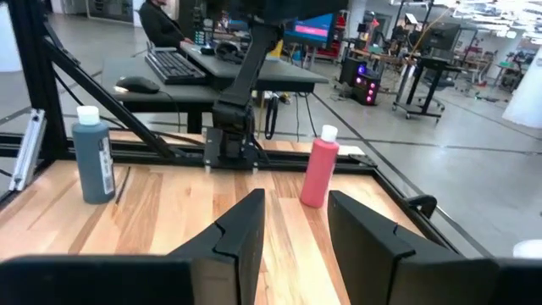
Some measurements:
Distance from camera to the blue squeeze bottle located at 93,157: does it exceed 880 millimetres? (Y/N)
N
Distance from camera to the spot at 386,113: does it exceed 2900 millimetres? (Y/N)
Y
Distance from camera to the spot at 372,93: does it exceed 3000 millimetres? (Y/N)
Y
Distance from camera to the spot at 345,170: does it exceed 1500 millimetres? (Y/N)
N
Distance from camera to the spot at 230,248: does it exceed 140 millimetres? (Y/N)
N
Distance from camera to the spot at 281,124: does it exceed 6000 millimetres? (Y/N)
N
